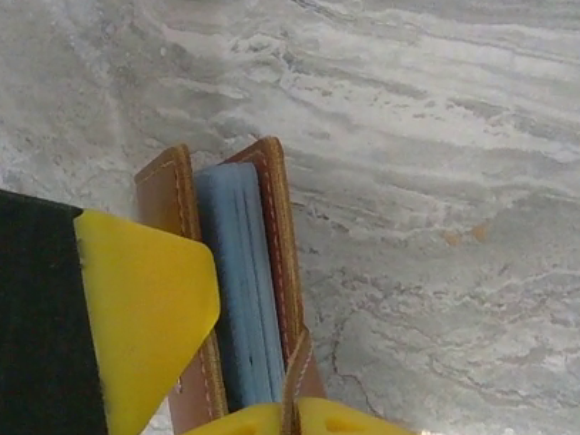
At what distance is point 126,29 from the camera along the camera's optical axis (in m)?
0.19

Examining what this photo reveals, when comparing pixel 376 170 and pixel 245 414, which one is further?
pixel 376 170

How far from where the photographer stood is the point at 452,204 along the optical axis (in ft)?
0.49

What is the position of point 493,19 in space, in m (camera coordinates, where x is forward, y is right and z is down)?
(0.144, 0.053, -0.051)

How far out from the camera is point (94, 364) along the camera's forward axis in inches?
3.09

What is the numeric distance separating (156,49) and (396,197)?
3.76 inches

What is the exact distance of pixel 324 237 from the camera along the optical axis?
166 mm

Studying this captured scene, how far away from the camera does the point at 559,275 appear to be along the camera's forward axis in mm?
141

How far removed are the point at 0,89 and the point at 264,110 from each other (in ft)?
0.38

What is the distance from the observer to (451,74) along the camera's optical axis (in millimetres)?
149

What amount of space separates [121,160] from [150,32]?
45 millimetres

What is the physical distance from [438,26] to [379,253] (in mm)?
64

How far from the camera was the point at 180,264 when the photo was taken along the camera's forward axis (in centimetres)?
9.6

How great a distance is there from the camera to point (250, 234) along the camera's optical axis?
12.1 centimetres

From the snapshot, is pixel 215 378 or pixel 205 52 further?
pixel 205 52

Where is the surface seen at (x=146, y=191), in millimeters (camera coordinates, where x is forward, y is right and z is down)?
(149, -39, -7)

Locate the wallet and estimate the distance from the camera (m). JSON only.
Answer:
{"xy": [241, 278], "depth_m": 0.121}

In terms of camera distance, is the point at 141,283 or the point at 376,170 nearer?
the point at 141,283
